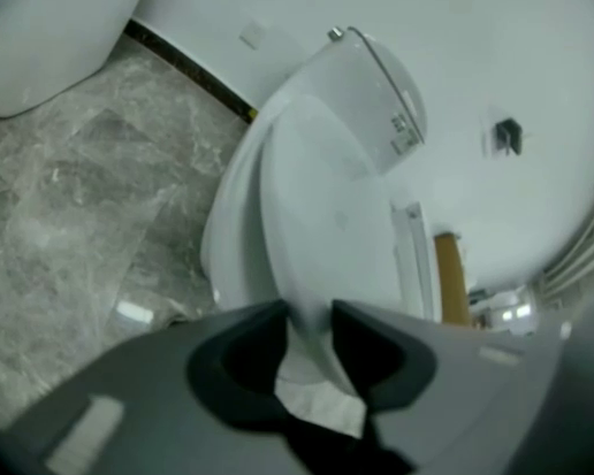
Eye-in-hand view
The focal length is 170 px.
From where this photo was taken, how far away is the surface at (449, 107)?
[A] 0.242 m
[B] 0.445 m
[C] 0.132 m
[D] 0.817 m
B
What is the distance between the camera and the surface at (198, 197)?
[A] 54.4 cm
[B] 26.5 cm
A
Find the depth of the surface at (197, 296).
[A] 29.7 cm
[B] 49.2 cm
B
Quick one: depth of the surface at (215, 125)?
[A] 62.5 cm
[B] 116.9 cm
A
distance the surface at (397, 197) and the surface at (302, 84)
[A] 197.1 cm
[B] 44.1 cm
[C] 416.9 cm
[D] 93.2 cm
D
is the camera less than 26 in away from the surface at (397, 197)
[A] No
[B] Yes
A
